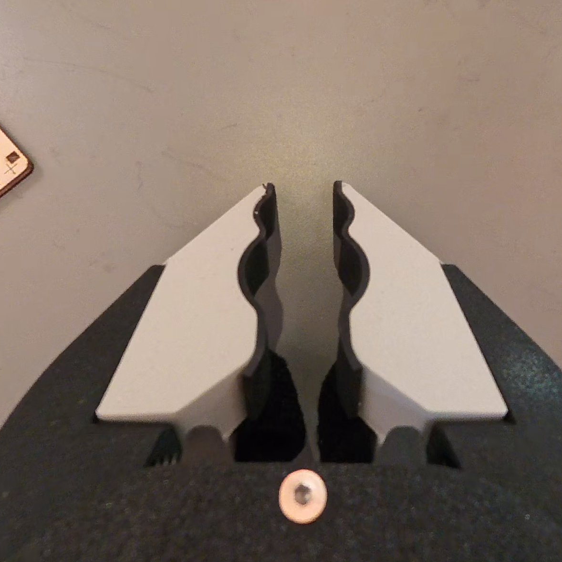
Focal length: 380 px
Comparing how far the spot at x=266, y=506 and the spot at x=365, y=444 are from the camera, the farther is the spot at x=365, y=444.
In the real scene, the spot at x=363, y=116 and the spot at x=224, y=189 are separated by 65 millimetres, point to point.
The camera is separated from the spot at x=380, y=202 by 147 millimetres.
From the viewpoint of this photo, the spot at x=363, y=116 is 152 millimetres away.
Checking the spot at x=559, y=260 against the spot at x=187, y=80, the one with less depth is the spot at x=559, y=260.
